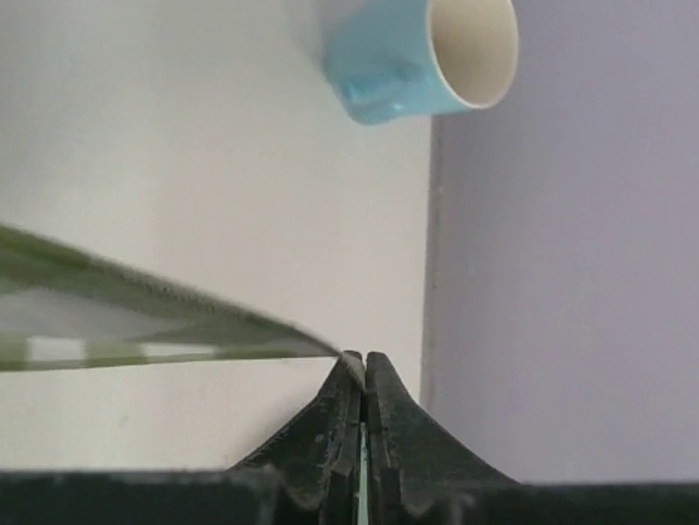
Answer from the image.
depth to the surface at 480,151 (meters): 0.497
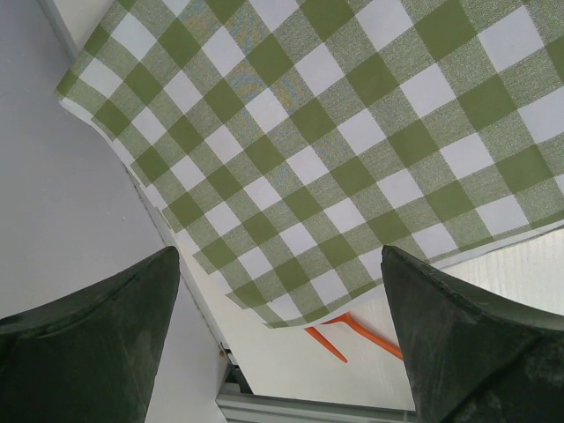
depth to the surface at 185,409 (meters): 0.436
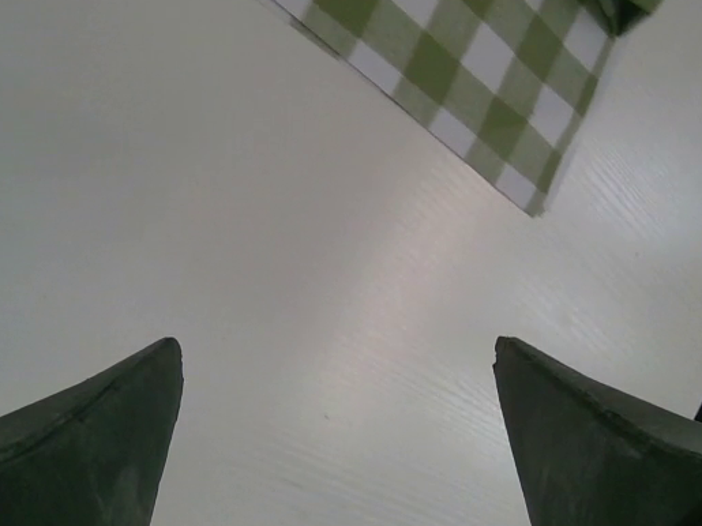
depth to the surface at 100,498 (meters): 0.097
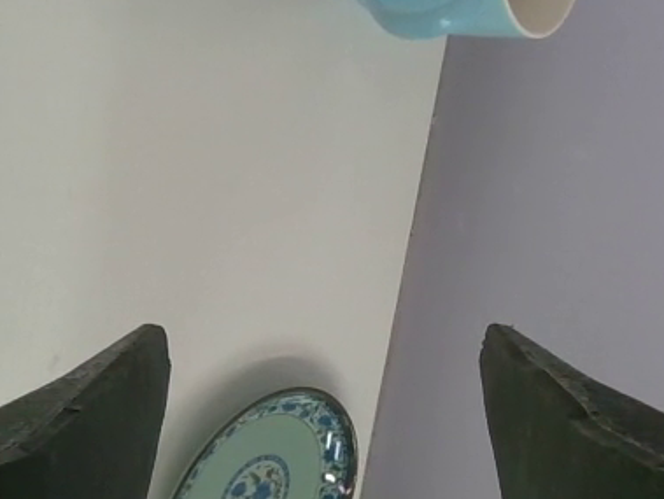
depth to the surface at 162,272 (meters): 0.328
